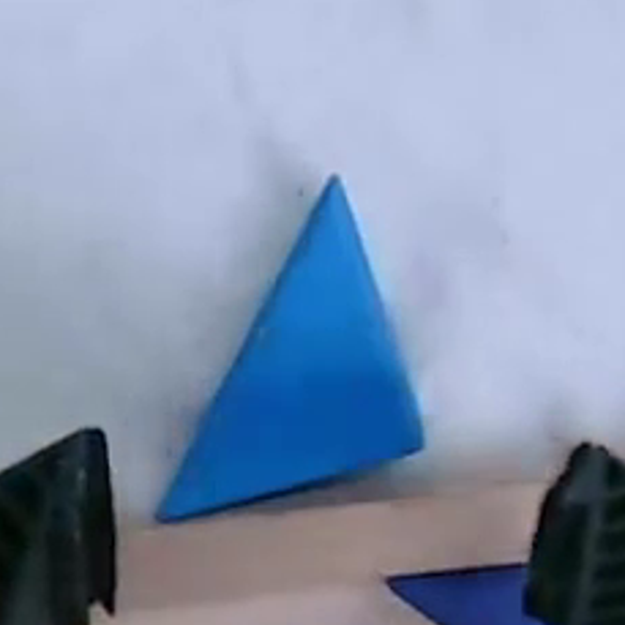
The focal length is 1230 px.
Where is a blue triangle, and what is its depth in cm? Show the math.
Location: (315, 405)
Endpoints: (243, 346), (422, 441)
Span in the image = sqrt((422 - 243)^2 + (441 - 346)^2) = 203 px
Real span: about 2.3 cm
Distance from the camera = focal length * real span / span in the image = 1230 * 2.3 / 203 = 13.9 cm
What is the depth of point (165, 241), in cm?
15.4
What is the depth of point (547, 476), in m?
0.15
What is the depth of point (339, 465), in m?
0.14
